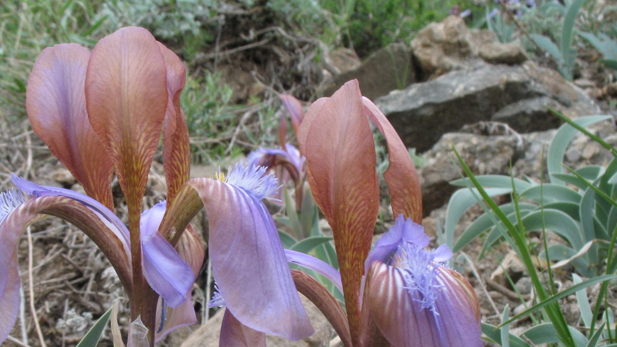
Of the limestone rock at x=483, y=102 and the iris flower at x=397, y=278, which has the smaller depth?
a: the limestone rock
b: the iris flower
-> b: the iris flower
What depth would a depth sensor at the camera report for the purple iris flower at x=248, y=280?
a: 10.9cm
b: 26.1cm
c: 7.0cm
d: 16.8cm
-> d: 16.8cm
